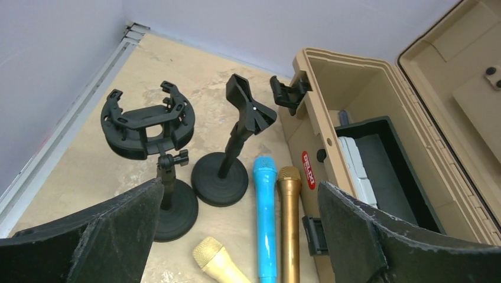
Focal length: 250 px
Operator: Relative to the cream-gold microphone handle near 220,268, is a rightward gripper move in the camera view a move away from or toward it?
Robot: away from
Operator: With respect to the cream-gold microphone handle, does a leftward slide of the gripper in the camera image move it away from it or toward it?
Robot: toward it
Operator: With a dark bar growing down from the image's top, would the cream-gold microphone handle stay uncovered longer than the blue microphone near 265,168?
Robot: yes
